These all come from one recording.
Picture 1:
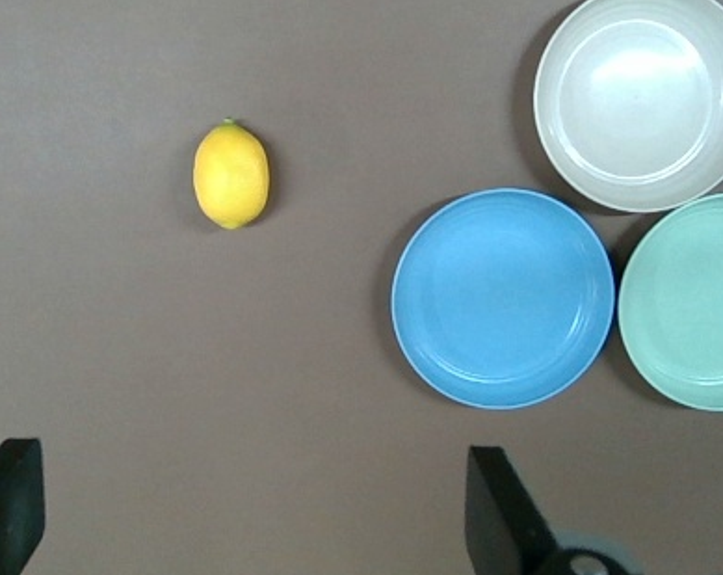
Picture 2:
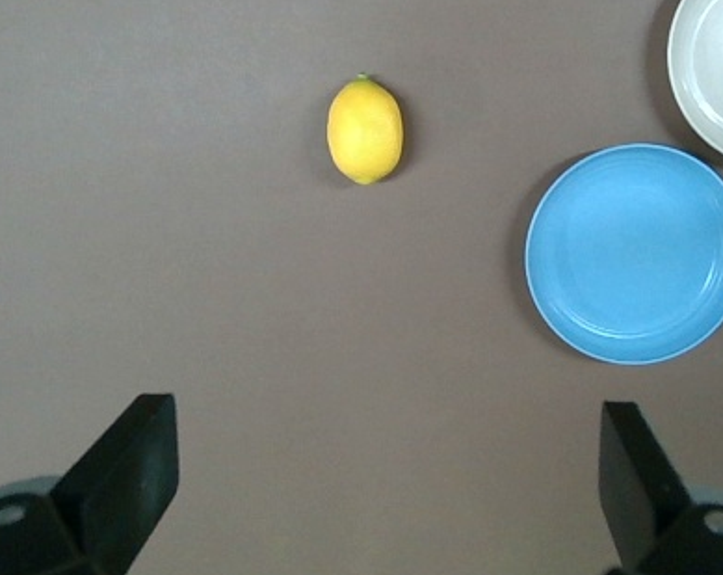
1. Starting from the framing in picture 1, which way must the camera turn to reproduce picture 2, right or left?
Left.
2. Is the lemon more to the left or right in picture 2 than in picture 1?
Right.
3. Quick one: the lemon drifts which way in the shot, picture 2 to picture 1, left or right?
Left.
